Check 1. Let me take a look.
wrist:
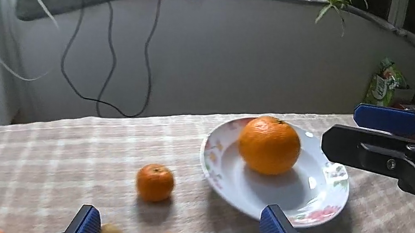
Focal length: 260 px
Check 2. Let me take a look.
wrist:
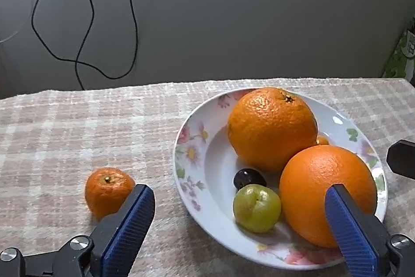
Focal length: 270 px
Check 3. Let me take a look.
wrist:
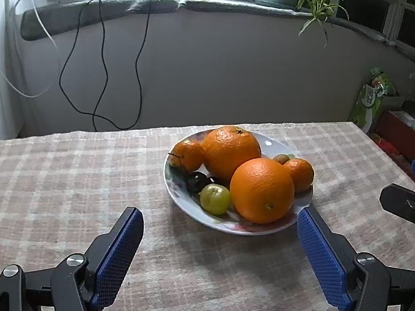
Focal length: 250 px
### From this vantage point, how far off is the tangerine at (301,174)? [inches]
About 10.1 inches

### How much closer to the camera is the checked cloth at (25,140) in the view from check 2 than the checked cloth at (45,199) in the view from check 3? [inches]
1.5 inches

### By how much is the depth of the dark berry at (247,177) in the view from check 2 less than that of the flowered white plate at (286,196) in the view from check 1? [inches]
2.7 inches

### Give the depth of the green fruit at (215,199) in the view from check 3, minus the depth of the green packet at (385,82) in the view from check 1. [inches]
-17.3 inches

